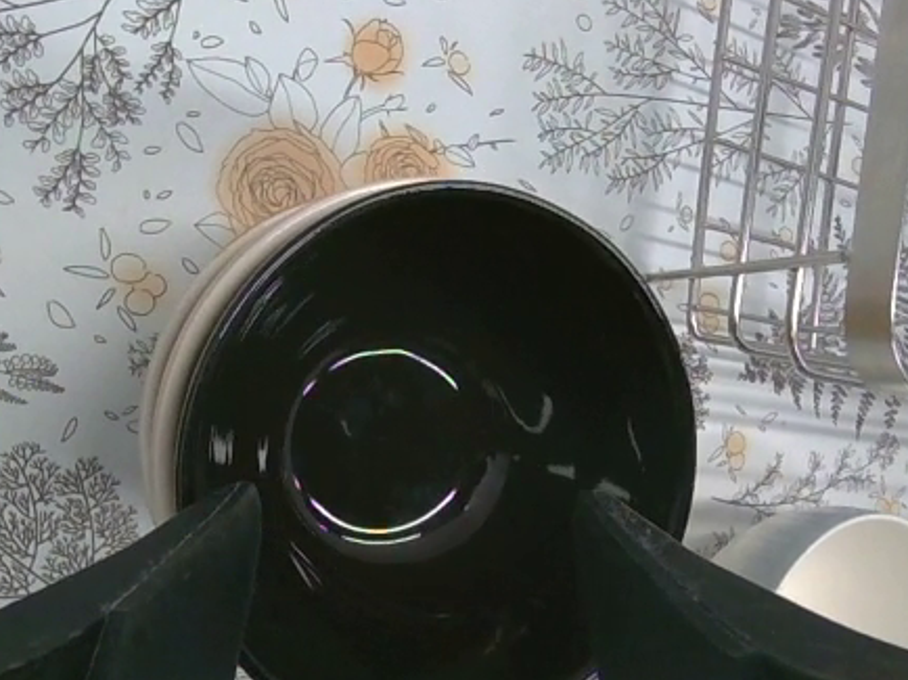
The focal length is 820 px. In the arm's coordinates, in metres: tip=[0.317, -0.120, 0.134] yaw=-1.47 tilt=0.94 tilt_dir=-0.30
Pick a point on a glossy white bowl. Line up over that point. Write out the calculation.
Glossy white bowl: at (863, 568)
Where the gripper would land: (296, 469)
Gap right in the picture ≈ 0.243 m
Gap up in the picture ≈ -0.053 m
Picture right, in the arm's axes = (cos(yaw), sin(yaw)) = (cos(-1.47), sin(-1.47)) = (0.101, -0.995)
Picture up, in the arm's axes = (-sin(yaw), cos(yaw)) = (0.995, 0.101)
Move = gap right × picture right + gap up × picture up = 0.243 × (0.101, -0.995) + (-0.053) × (0.995, 0.101) = (-0.028, -0.247) m
New position = tip + move = (0.317, -0.120) + (-0.028, -0.247) = (0.289, -0.367) m
Distance to move = √((-0.028)² + (-0.247)²) = 0.249 m
Lined up already (within 0.02 m)? 0.249 ≥ 0.02, so no
